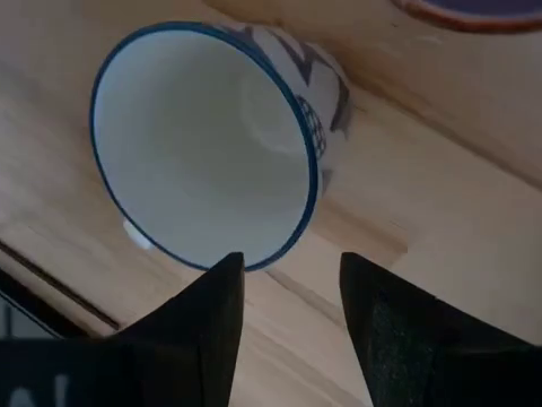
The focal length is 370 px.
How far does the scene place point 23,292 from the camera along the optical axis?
0.433 m

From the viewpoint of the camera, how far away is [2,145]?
331 millimetres

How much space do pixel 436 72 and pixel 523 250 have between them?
103 millimetres

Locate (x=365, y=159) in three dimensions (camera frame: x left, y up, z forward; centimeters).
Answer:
(-5.3, 2.5, 20.8)

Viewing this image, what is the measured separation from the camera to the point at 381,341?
0.079m

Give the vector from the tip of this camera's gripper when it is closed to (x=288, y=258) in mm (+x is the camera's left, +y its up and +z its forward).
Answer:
(-4, -18, 148)

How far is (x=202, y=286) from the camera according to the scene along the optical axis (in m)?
0.079

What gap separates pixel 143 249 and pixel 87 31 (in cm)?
17.2

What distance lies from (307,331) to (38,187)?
0.276m

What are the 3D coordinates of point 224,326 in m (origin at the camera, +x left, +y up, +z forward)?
(0.010, -0.025, 0.074)

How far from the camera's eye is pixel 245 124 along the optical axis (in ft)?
0.678

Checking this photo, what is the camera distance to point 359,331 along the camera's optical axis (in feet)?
0.300

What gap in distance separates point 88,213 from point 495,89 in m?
0.315

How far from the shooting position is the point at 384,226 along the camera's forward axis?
22.0 centimetres

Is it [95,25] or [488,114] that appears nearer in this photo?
[488,114]

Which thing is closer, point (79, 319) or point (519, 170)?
point (519, 170)

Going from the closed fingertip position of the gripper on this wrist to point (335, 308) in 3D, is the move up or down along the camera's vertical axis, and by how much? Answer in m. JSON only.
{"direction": "down", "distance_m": 0.054}

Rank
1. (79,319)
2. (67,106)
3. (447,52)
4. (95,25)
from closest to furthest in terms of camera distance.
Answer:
(447,52) → (95,25) → (67,106) → (79,319)

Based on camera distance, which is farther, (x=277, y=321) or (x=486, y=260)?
(x=277, y=321)

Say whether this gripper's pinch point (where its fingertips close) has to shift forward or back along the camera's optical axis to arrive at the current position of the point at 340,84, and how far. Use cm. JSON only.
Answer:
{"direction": "forward", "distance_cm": 7.1}

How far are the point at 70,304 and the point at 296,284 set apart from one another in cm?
28.6

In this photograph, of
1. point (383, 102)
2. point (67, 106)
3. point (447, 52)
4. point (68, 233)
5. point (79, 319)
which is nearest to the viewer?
point (447, 52)

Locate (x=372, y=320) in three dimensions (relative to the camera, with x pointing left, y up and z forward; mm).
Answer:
(-23, -27, 83)

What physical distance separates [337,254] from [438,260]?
61mm

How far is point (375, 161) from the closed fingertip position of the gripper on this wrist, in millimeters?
117

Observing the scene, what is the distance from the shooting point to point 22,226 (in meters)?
0.374

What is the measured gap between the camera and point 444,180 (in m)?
0.195
